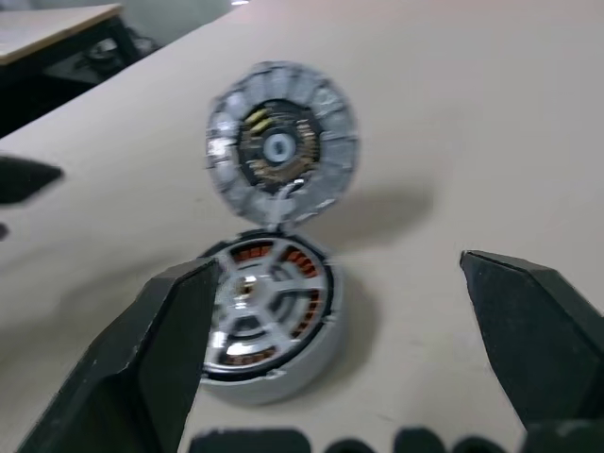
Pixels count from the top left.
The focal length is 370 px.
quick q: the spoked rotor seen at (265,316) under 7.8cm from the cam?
No
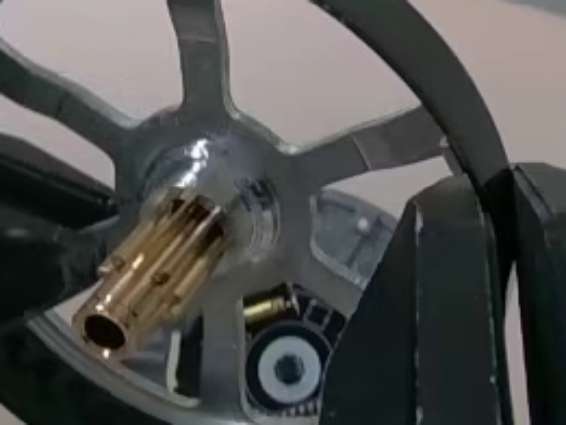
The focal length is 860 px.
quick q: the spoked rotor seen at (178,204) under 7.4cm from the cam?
No
